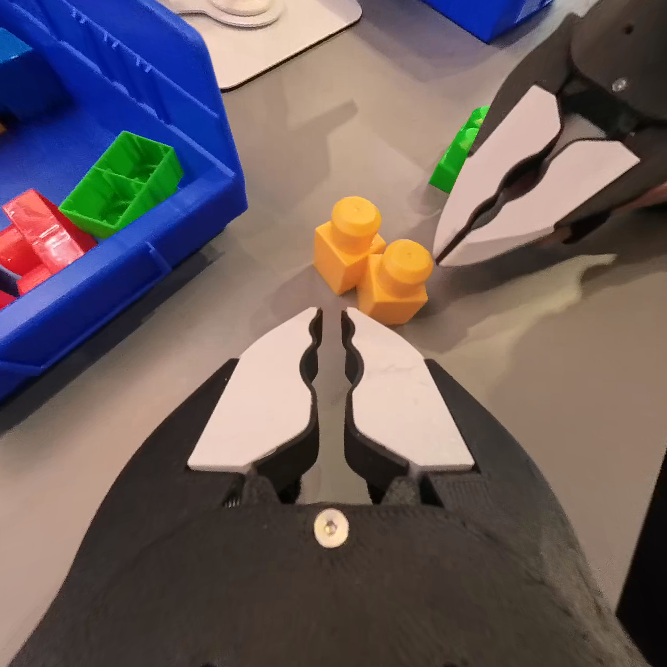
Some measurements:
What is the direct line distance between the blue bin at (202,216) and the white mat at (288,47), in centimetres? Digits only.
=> 24.6
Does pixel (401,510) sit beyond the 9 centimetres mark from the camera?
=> no
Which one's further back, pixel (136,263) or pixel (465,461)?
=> pixel (136,263)
